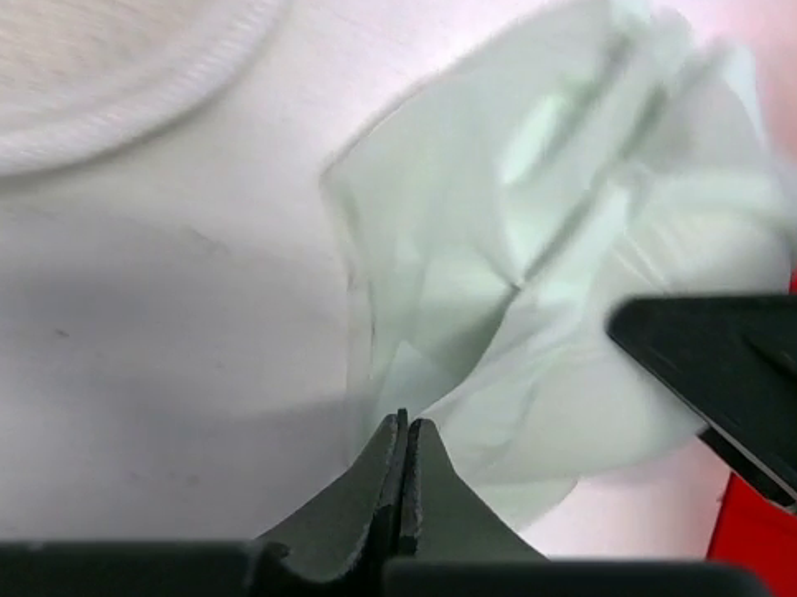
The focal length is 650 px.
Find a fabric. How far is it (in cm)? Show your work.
Position in the image: (591, 165)
Opposite edges: (362, 392), (763, 125)
Size in pixels = sqrt((763 - 362)**2 + (392 - 125)**2) = 482 px
True size ~ 14.6 cm
Distance from the camera = focal length * true size / size in pixels = 650 * 14.6 / 482 = 19.7 cm
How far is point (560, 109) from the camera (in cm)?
19.0
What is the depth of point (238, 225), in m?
0.148
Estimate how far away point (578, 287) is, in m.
0.183
